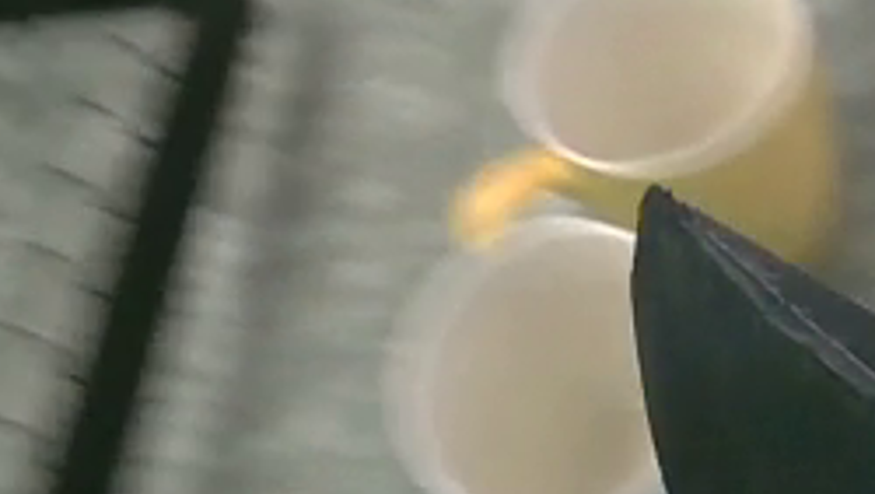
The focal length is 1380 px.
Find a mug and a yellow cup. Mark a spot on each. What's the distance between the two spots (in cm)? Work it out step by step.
Mug: pixel (519, 415), depth ≈ 38.6 cm
Yellow cup: pixel (659, 57), depth ≈ 42.0 cm
Gap across the image ≈ 11.2 cm
Depth gap = 42.0 − 38.6 = 3.4 cm
Total distance = √(gap across the image² + depth gap²) = √(11.2² + 3.4²) = 11.7 cm
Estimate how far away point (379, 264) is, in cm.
52.3
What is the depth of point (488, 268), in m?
0.38
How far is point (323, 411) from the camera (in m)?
0.50
